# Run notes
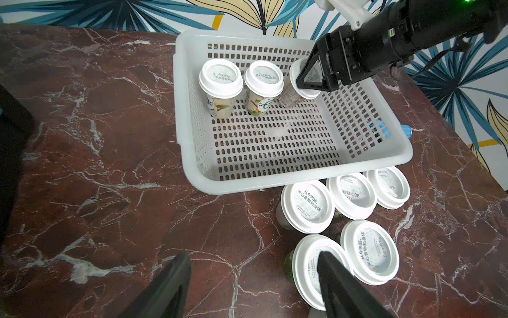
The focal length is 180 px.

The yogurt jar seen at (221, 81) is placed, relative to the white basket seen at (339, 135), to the left in this shot.
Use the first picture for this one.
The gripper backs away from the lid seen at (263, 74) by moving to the left.
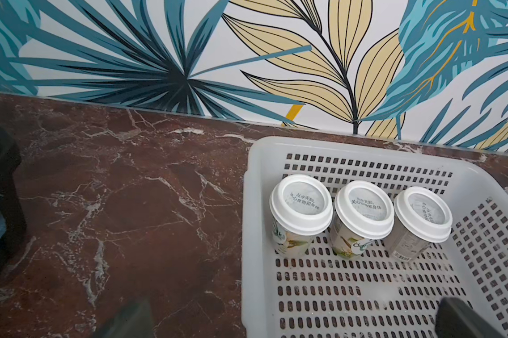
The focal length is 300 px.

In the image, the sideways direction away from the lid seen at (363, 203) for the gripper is left.
